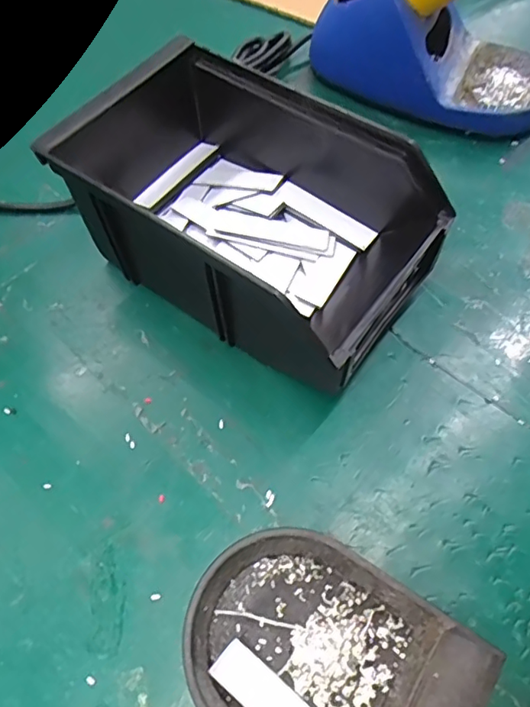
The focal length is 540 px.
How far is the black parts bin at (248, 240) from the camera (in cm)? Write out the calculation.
Edges: (87, 101), (409, 305)
True size: about 19.4 cm
Size in pixels = sqrt((409 - 87)^2 + (305 - 101)^2) = 381 px
Depth = focal length * true size / size in pixels = 540 * 19.4 / 381 = 27.5 cm
